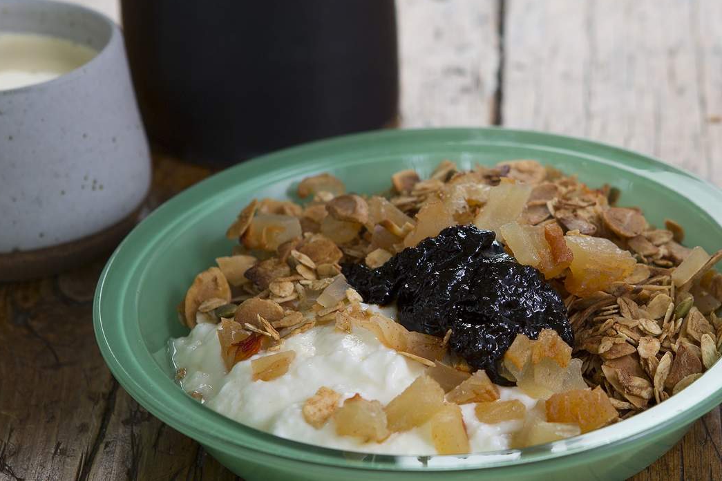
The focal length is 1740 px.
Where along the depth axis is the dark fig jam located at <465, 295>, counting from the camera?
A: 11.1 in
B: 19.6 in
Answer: B
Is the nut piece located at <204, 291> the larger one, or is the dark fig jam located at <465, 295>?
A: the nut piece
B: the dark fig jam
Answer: B
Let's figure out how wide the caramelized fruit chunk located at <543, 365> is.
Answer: 0.8 in
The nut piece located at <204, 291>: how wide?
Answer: 0.5 in
